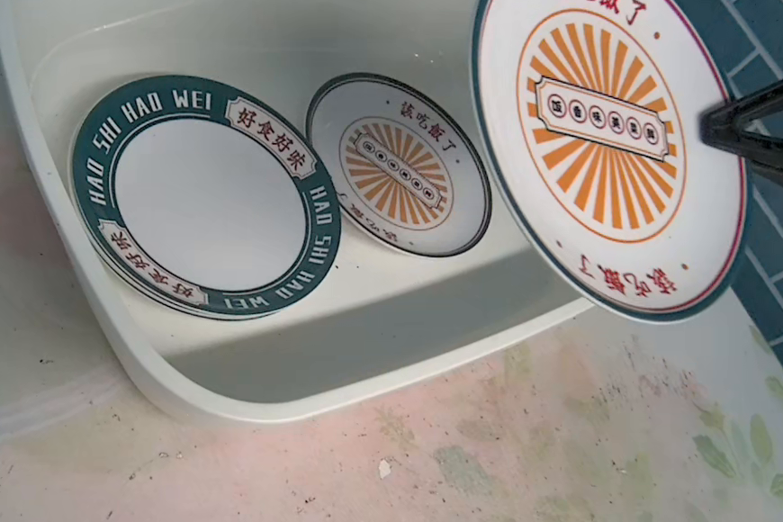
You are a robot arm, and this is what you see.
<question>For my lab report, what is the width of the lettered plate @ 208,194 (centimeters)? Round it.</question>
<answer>It measures about 18 cm.</answer>
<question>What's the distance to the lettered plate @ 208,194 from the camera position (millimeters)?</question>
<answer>The camera is 410 mm from the lettered plate @ 208,194.</answer>
